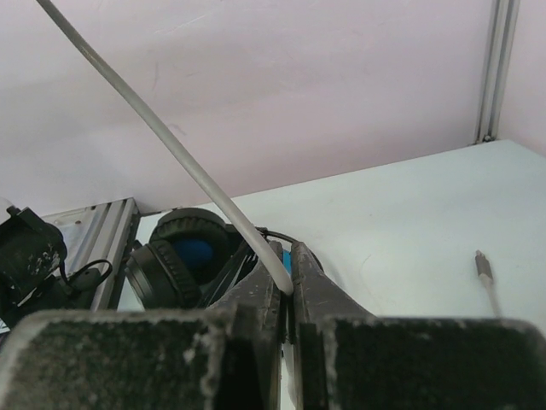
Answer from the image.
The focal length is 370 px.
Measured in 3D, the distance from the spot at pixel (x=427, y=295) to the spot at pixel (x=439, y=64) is 19 in.
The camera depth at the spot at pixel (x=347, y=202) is 23 in.
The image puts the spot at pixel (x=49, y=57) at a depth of 23 in.
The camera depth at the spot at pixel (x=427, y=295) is 16 in.
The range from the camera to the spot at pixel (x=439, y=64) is 26 in.
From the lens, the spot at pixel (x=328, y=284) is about 4 in away.
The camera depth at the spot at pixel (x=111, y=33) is 23 in.
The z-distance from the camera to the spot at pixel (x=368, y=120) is 28 in.
